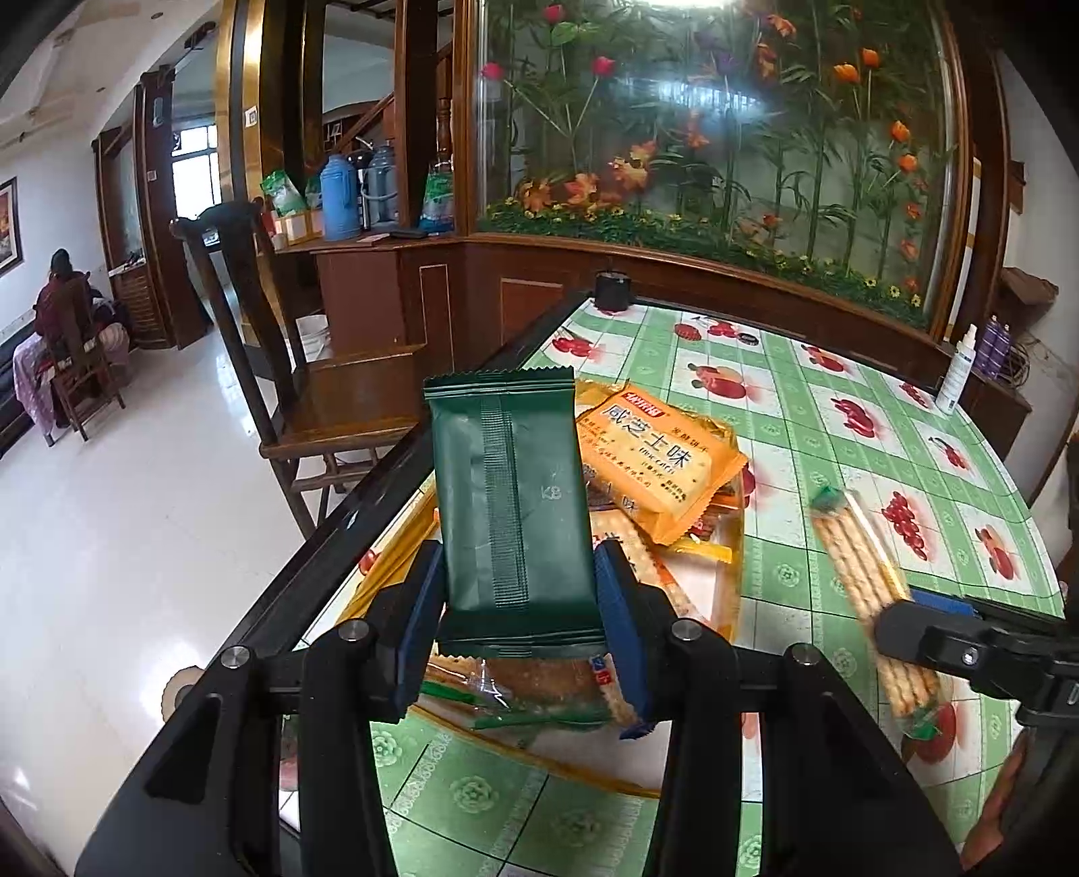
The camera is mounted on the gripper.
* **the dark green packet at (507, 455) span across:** 43 mm
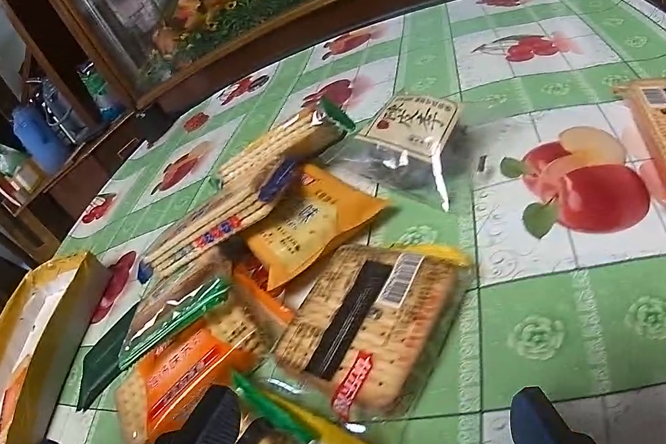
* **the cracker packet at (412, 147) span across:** 64 mm
